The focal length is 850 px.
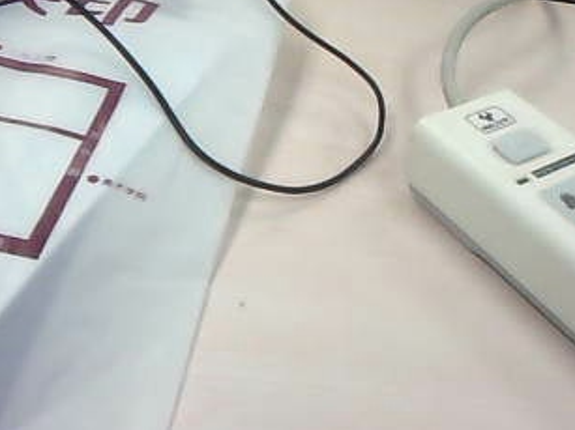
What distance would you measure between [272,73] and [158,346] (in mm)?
143

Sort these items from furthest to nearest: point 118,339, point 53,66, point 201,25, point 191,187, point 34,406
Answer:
point 201,25, point 53,66, point 191,187, point 118,339, point 34,406

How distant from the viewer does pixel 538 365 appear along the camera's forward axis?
11.07 inches

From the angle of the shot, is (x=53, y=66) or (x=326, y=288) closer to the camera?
(x=326, y=288)

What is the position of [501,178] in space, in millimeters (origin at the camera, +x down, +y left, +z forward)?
(-13, -76, 299)

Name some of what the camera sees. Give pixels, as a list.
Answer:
- thin black wire (285,184)

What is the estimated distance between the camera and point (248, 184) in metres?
0.323

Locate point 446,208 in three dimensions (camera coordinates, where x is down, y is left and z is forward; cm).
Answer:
(-0.2, -6.1, 32.2)

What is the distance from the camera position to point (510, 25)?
1.519 feet

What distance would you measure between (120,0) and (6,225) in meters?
0.143

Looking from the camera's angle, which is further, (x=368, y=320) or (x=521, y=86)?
(x=521, y=86)

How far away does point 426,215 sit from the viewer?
334mm

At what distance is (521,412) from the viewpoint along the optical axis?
0.877 ft

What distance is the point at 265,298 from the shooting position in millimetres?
294

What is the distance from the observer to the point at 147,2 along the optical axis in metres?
0.381

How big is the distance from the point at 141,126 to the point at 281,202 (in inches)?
2.40

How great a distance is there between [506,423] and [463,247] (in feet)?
0.253

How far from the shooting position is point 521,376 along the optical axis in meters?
0.277
